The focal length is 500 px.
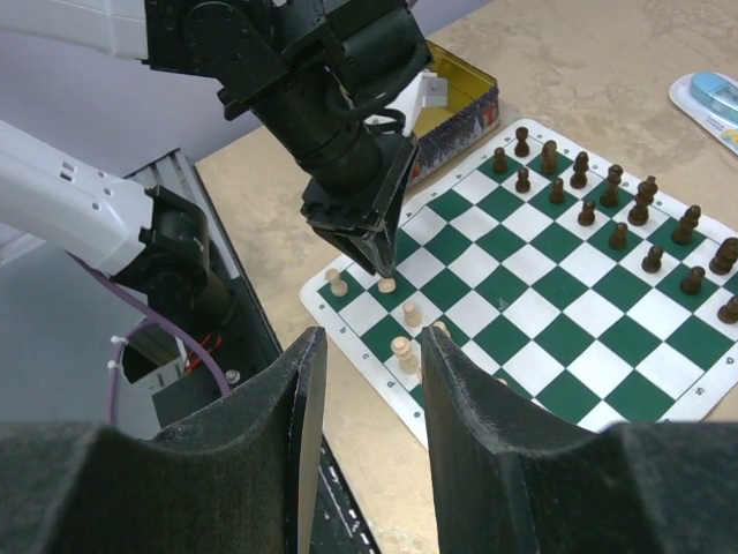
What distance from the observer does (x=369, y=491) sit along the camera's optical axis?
399 millimetres

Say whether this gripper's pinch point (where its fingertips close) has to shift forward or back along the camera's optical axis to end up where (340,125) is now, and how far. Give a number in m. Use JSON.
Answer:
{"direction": "forward", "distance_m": 0.192}

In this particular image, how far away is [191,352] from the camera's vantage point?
49.6cm

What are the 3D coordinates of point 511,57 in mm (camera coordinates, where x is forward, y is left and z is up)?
(649, -185, 285)

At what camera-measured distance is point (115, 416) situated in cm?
48.8

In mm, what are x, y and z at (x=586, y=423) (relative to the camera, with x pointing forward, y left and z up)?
(385, -170, -114)

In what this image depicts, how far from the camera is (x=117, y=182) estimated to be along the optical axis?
390mm

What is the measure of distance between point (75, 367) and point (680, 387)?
22.64 inches

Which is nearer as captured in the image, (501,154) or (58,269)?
(501,154)

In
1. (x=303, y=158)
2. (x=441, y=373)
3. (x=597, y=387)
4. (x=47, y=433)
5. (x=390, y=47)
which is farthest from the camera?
(x=597, y=387)

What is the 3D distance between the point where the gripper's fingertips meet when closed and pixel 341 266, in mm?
380

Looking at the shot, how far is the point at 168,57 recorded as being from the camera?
275 mm

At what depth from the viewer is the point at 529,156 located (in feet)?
1.792

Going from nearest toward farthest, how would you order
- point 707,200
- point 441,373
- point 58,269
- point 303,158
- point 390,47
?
point 441,373 < point 390,47 < point 303,158 < point 707,200 < point 58,269

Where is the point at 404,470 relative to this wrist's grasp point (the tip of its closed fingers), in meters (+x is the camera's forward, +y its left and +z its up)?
(0.252, -0.027, -0.139)

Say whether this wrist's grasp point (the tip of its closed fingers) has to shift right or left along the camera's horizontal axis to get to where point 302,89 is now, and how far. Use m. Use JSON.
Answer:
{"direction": "left", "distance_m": 0.042}

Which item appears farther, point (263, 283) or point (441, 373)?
point (263, 283)

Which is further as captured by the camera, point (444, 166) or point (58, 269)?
point (58, 269)

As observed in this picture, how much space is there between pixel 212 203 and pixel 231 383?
10.42 inches

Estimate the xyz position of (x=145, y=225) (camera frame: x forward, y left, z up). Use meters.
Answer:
(0.392, 0.174, 0.040)

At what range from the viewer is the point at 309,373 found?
0.107 meters

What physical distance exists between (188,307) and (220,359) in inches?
2.86

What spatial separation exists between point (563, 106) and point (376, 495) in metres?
0.468

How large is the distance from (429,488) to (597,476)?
0.385 m

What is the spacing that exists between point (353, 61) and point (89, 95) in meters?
0.461

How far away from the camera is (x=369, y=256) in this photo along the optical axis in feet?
1.381

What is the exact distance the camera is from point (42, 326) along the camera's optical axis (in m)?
0.580
